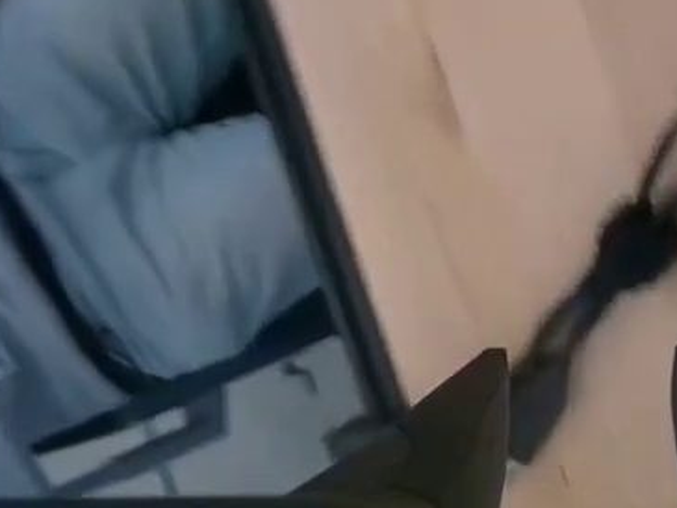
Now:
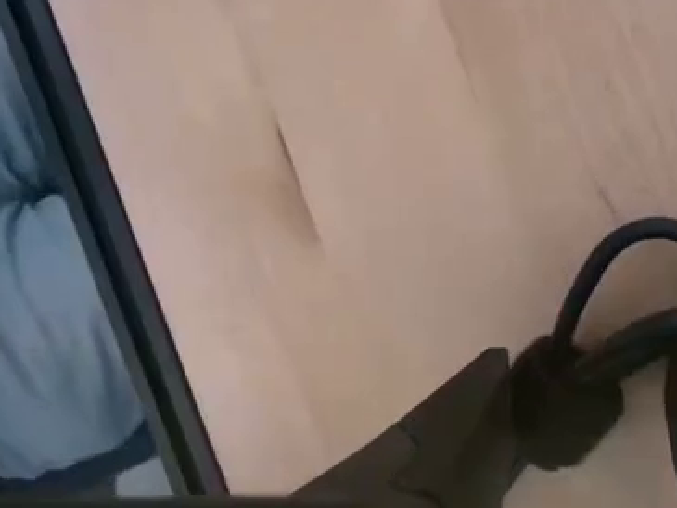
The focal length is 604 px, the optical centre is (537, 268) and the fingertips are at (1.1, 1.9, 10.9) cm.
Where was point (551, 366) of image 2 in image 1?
[641, 215]
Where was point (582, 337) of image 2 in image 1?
[663, 198]
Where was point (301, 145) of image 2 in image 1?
[452, 62]
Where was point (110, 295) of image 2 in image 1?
[299, 188]
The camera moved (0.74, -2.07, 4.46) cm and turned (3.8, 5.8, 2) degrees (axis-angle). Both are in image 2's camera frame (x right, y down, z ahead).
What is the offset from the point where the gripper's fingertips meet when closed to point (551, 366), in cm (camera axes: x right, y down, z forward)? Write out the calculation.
Same point in image 1: (641, 215)
Lens distortion: small
Without the rotation = (641, 215) rotated by (-3.8, -5.8, -2) degrees = (577, 253)
Disparity in y = 253 - 366 = -113 px
Pixels from centre = 253 - 268 = -15 px
Depth = (focal length * move down - pixels from centre * move ahead) / disparity = (604 * (-2.07) - (-15) * 4.46) / (-113) = (-1250.28 - (-66.9)) / (-113) = -1183.38 / (-113) = 10.5 cm
Right of the camera = (x - centre x) * depth / focal length = (551 - 537) * 10.5 / 604 = 0.2 cm
Down from the camera = (y - centre y) * depth / focal length = (366 - 268) * 10.5 / 604 = 1.7 cm
From the fingertips = (right, down, depth) - fingertips = (0.2, 1.7, 10.5) - (1.1, 1.9, 10.9) = (-0.9, -0.2, -0.4) cm
Between the fingers? yes
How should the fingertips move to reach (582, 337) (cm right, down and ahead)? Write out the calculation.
Same point in image 1: (663, 198)
Lens distortion: small
Without the rotation = (663, 198) rotated by (-3.8, -5.8, -2) degrees = (598, 236)
Disparity in y = 236 - 337 = -101 px
Pixels from centre = 236 - 268 = -32 px
Depth = (focal length * move down - pixels from centre * move ahead) / disparity = (604 * (-2.07) - (-32) * 4.46) / (-101) = (-1250.28 - (-142.72)) / (-101) = -1107.56 / (-101) = 11.0 cm
Right of the camera = (x - centre x) * depth / focal length = (582 - 537) * 11.0 / 604 = 0.8 cm
Down from the camera = (y - centre y) * depth / focal length = (337 - 268) * 11.0 / 604 = 1.3 cm
From the fingertips = (right, down, depth) - fingertips = (0.8, 1.3, 11.0) - (1.1, 1.9, 10.9) = (-0.3, -0.6, 0.1) cm
Between the fingers? yes
